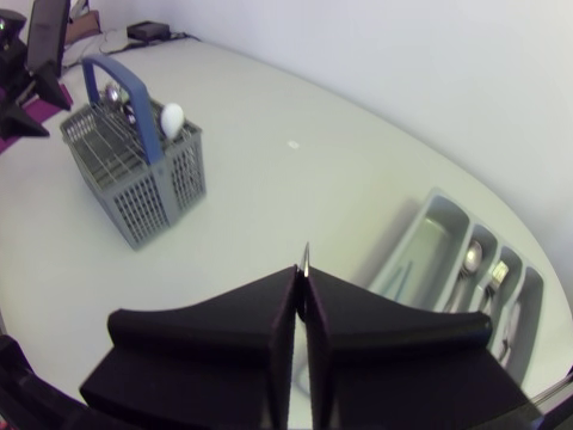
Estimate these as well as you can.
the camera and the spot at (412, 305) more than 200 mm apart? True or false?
true

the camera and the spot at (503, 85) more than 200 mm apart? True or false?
true

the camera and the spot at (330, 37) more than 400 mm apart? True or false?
true

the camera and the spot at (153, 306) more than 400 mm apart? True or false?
false

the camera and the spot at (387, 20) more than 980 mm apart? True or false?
false

